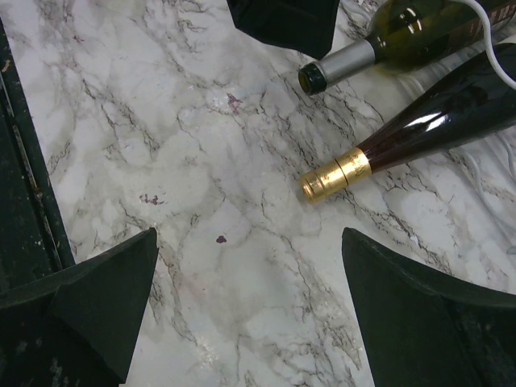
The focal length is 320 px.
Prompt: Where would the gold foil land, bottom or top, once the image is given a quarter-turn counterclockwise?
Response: top

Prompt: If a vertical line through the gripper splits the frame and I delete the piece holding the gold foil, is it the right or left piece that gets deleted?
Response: right

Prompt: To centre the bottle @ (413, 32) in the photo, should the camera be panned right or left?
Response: right

